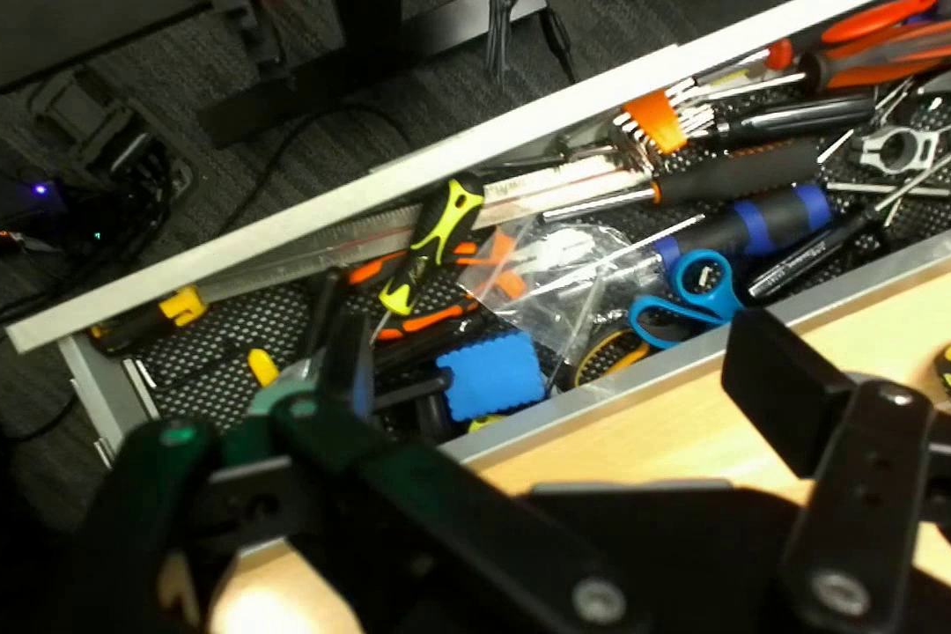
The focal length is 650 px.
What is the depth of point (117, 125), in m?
1.190
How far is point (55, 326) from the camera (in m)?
0.380
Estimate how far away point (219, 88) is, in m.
1.260
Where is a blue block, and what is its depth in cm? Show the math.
Pixel: (491, 373)
Edge pixels: (447, 388), (538, 362)
Size in the image = √((538 − 447)² + (388 − 362)²) = 95 px
Real size ≈ 6.8 cm
Distance from the camera = focal length × real size / size in the image = 650 × 6.8 / 95 = 46.5 cm
